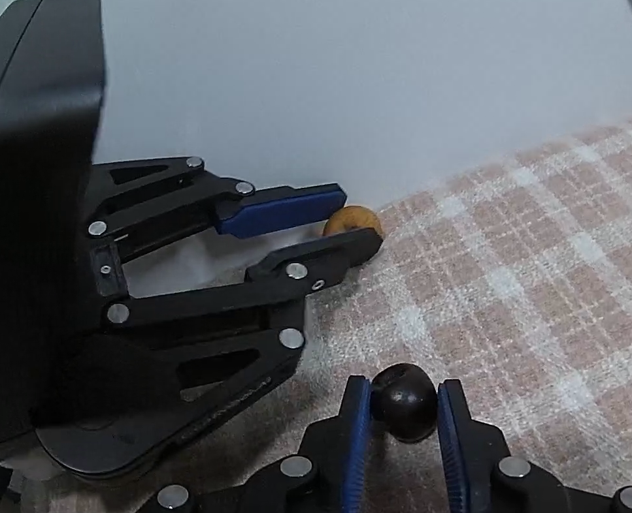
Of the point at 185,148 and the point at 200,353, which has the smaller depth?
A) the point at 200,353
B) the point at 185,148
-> A
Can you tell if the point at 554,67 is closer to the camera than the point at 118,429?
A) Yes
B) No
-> B
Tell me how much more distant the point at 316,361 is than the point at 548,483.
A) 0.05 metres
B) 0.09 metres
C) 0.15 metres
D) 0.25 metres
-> B
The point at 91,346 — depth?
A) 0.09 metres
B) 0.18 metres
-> A
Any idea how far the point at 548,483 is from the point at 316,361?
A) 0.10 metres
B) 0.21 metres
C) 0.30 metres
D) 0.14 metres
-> A
